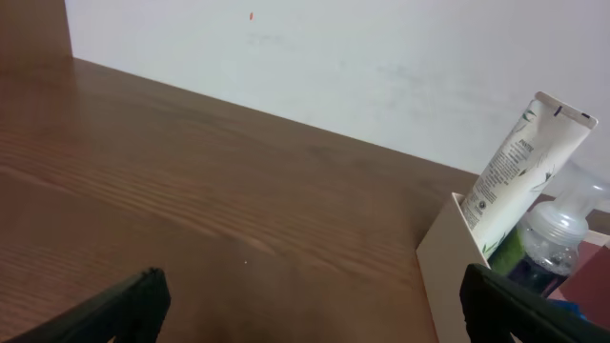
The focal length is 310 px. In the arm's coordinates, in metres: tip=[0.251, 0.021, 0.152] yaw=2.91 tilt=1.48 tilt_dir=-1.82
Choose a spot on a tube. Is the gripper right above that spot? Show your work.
Tube: at (551, 129)
Spot straight below the gripper: below the image
Error right in the image ~ 0.197 m
Error up in the image ~ 0.168 m
Image right, in the arm's axes = (cos(yaw), sin(yaw)) = (cos(2.91), sin(2.91)) = (-0.973, 0.230)
Image up, in the arm's axes = (-sin(yaw), cos(yaw)) = (-0.230, -0.973)
Move = error right * image right + error up * image up = 0.197 * (-0.973, 0.230) + 0.168 * (-0.230, -0.973) = (-0.230, -0.118) m
New position = tip + move = (0.251, 0.021) + (-0.230, -0.118) = (0.021, -0.097) m
Distance to move = sqrt((-0.230)**2 + (-0.118)**2) = 0.259 m
Lined up (within 0.02 m)? 0.259 >= 0.02, so no
